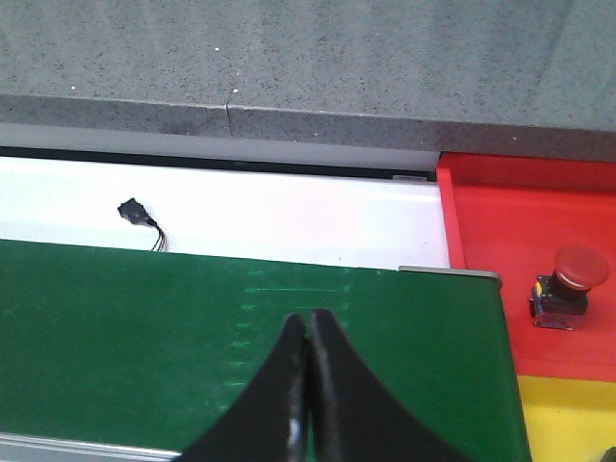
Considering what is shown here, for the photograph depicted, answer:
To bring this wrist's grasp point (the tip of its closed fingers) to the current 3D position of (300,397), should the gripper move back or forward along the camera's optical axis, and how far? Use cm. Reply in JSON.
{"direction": "back", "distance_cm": 3.8}

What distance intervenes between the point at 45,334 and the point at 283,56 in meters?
0.363

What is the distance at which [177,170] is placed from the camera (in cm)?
54.6

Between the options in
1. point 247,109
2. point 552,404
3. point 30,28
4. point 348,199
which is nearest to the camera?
point 552,404

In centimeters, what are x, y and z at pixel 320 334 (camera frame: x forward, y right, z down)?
(9.9, 0.2, 2.4)

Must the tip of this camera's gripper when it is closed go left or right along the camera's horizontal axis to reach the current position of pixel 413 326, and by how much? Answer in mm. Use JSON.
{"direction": "right", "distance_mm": 72}

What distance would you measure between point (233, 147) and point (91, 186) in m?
0.164

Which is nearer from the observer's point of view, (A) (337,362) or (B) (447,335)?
(A) (337,362)

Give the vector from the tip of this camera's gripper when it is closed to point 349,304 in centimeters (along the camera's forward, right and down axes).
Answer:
(23.2, 2.8, 3.0)

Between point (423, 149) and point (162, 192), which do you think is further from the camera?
point (162, 192)

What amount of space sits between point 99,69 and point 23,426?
36.6cm

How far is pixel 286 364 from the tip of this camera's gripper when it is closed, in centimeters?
3.1

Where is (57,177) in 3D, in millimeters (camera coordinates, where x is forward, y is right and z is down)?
(539, -288, -49)

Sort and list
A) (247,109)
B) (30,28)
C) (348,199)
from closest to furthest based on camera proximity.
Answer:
(247,109), (348,199), (30,28)

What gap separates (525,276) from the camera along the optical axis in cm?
44.0

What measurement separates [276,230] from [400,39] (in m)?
0.270

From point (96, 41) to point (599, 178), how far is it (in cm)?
57.2

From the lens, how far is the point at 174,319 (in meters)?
0.345

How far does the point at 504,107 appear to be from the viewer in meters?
0.462

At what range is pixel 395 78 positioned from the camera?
0.499 meters

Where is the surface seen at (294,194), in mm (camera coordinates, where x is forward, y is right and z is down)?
(519, -19, -29)

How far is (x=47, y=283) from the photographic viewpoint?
365mm

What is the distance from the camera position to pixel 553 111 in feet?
1.498

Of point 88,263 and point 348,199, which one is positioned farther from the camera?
point 348,199

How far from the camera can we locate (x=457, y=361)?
1.050 ft

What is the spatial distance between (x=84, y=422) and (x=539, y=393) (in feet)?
1.045

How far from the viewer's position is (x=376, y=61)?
52.2cm
